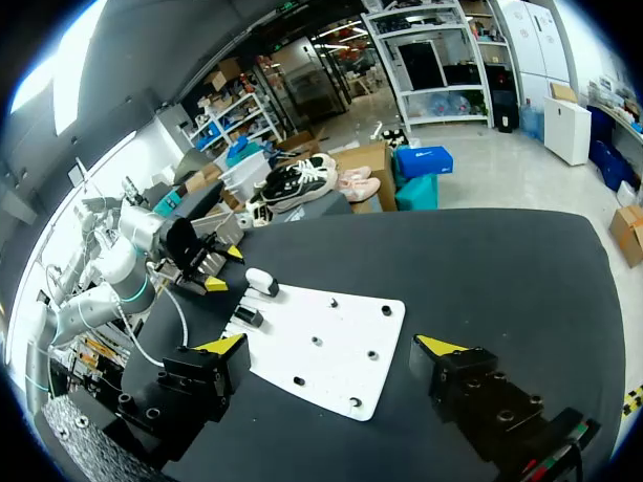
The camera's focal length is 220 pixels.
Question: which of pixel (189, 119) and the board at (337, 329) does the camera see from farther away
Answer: pixel (189, 119)

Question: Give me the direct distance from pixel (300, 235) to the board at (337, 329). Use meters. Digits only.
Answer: 0.255

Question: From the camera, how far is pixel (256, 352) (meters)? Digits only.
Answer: 0.303

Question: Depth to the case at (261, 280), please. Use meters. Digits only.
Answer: 0.343

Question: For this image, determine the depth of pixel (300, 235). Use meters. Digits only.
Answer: 0.486

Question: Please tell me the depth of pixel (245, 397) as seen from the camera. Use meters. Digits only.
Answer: 0.257

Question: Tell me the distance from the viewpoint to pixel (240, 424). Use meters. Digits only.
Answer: 0.225

